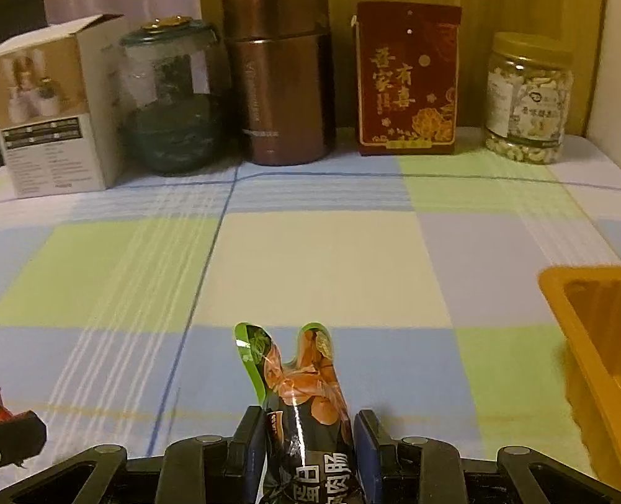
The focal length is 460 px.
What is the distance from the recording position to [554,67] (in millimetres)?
423

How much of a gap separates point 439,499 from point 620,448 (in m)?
0.114

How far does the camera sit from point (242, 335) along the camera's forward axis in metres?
0.158

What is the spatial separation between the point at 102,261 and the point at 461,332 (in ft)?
0.942

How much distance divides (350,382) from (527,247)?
198 millimetres

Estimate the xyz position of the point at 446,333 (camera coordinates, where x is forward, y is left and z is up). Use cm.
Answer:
(27.6, -8.4, -4.9)

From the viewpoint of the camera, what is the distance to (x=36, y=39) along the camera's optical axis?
0.388 metres

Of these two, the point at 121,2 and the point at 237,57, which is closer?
the point at 237,57

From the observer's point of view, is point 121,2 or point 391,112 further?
point 121,2

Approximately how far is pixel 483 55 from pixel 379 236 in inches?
12.35

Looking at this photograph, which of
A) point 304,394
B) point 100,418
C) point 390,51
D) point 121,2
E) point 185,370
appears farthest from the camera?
point 121,2

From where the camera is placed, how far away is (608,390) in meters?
0.152

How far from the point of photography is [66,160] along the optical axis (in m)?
0.452

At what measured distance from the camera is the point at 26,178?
0.465 m

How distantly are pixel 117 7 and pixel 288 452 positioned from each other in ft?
4.808

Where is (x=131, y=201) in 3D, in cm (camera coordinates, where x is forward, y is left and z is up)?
(44.9, 18.2, 5.5)

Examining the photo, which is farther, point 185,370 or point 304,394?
point 185,370

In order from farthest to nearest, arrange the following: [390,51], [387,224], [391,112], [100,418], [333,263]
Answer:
[391,112], [390,51], [387,224], [333,263], [100,418]

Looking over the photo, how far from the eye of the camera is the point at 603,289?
0.209 metres

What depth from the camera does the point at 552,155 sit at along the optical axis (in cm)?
47.4

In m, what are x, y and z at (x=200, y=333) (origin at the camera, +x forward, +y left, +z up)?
(0.289, 0.071, -0.052)

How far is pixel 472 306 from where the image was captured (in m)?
0.295

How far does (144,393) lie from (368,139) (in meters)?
0.348
